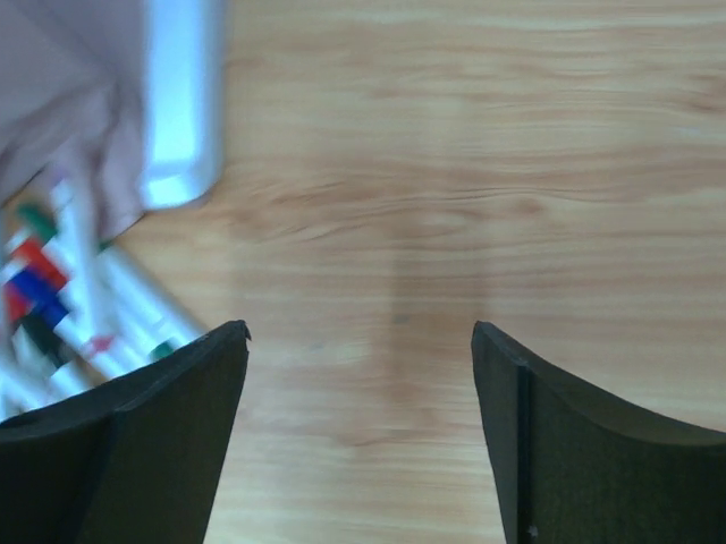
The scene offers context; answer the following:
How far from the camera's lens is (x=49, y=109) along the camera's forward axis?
23.3 cm

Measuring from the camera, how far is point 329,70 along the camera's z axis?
263 millimetres

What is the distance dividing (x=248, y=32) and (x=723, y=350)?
0.965 ft

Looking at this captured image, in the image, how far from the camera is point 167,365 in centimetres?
10.6

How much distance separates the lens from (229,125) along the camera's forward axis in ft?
0.884

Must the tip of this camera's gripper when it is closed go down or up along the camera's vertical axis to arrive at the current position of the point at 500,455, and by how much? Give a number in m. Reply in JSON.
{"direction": "down", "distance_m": 0.025}

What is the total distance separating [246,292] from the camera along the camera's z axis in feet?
0.856

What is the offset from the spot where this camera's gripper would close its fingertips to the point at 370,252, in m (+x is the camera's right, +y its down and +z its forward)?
(0.005, -0.029, 0.103)

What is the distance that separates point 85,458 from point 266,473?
0.199 m

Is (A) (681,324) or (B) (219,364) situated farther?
(A) (681,324)

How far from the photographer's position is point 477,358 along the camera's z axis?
0.142 meters

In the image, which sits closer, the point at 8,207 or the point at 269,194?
the point at 269,194

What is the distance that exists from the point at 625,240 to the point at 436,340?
0.105 m

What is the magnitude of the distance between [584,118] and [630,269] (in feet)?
0.259

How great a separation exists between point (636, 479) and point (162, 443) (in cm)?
8.0

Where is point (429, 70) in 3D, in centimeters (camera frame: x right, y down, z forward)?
(3.5, -10.6, 25.5)

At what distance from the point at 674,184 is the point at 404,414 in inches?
6.88

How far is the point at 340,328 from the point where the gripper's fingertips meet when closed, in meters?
0.104

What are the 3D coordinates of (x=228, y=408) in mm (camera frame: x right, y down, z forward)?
(-36, 37, 132)

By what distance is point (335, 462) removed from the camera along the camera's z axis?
247mm

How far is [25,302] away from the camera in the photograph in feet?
0.872

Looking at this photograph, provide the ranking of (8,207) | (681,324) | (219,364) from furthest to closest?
(8,207)
(681,324)
(219,364)

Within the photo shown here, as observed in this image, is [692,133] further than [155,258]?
No

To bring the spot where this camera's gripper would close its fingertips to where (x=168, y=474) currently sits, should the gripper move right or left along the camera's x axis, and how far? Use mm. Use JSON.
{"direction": "left", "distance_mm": 36}

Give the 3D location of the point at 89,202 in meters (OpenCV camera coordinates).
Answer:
(-0.146, -0.037, 0.263)

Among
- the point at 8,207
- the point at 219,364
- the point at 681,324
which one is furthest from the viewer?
the point at 8,207

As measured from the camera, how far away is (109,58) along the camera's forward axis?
26.7 centimetres
